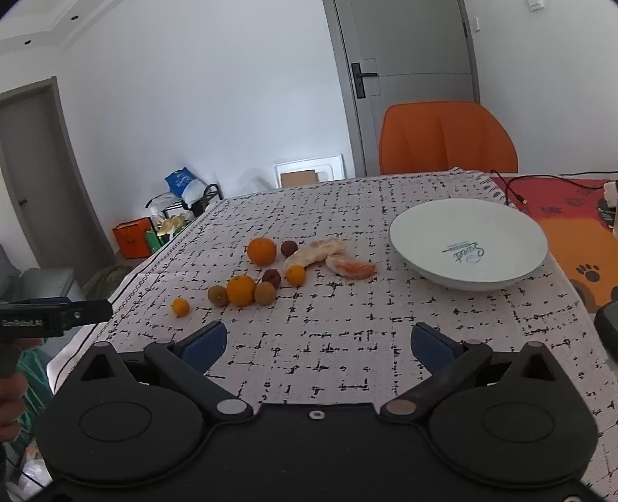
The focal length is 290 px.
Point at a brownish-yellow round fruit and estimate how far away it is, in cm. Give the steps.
Position in the image: (265, 293)
Edge pixels: (265, 281), (265, 305)
Size in the image = 305 − 281 = 24 px
Physical size ≈ 2.7 cm
Distance from the camera = focal length × physical size ÷ size in the image = 290 × 2.7 ÷ 24 = 32.6 cm
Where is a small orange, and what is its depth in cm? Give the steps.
Position in the image: (241, 286)
Edge pixels: (239, 275), (243, 306)
Size in the image = √((243 − 239)² + (306 − 275)²) = 31 px
Physical size ≈ 3.7 cm
Distance from the camera = focal length × physical size ÷ size in the image = 290 × 3.7 ÷ 31 = 34.6 cm
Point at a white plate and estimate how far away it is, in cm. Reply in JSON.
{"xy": [468, 245], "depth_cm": 34.7}
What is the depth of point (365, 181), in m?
0.643
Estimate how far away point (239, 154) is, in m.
1.896
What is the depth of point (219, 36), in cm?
143.1
